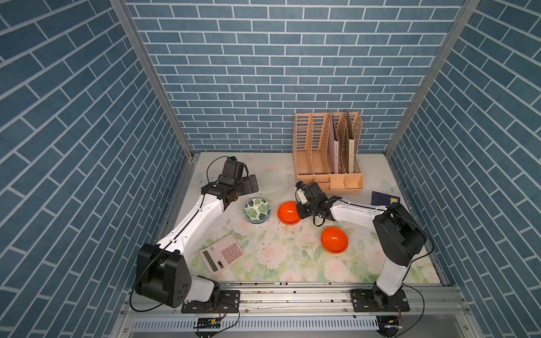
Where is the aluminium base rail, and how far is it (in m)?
(144, 317), 0.734 m
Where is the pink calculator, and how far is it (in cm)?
(217, 255), 83.9 cm
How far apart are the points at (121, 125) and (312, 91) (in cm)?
78.0
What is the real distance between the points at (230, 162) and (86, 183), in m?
0.41
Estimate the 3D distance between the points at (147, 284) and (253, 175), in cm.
45.1
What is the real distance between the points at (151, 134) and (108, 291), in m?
0.60
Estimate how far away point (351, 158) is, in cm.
95.5
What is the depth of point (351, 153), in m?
0.94
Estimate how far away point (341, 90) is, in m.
0.96
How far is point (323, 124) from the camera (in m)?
1.09
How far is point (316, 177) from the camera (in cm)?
103.2
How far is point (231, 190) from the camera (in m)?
0.60
